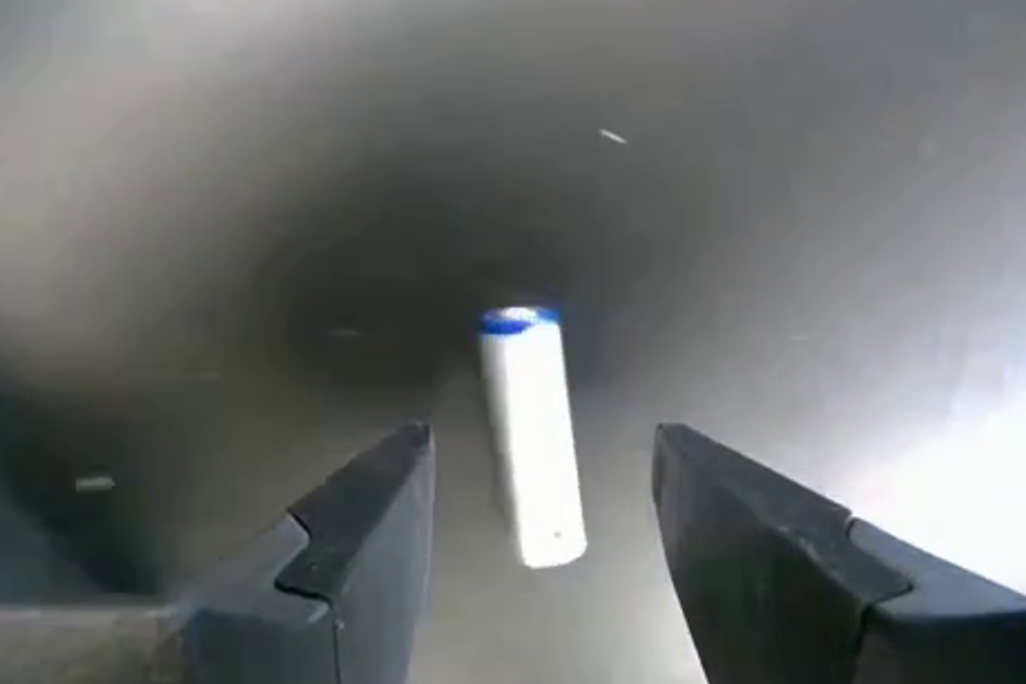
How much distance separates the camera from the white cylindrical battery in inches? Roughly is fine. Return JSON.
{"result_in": 5}
